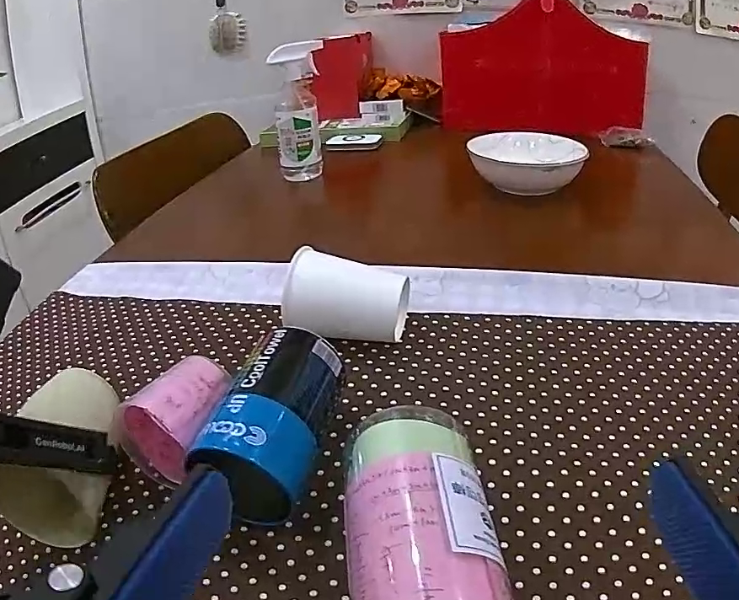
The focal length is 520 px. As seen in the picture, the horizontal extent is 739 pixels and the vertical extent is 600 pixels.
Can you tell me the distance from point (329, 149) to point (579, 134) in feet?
1.626

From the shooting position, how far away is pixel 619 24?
0.978m

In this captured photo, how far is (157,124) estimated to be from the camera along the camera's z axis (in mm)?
1390

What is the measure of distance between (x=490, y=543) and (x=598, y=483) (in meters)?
0.111

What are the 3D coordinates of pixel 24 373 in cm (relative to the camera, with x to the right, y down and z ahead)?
(-34.8, 6.8, 43.1)

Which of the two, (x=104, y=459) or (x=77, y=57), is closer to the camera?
(x=104, y=459)

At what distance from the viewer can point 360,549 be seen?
0.204 m

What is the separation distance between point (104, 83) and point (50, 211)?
417mm

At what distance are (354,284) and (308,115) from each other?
0.466 metres

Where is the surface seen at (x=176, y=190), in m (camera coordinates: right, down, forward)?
(-0.369, -0.207, 0.924)

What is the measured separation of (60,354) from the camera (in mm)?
452

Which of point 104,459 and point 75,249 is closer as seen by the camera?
point 104,459

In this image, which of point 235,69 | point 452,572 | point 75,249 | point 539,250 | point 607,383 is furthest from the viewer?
point 75,249

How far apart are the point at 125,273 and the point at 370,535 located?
1.657ft

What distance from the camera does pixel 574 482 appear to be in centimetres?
27.6

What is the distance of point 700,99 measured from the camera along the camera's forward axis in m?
1.011

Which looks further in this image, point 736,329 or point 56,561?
point 736,329

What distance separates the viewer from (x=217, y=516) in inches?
4.30

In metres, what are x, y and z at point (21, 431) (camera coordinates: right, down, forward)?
(-0.170, 0.059, 0.203)

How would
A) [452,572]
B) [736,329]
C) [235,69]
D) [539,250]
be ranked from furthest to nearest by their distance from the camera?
[235,69]
[539,250]
[736,329]
[452,572]

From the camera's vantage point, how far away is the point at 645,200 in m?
0.635

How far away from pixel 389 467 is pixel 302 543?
3.37 inches

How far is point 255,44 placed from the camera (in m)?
1.207
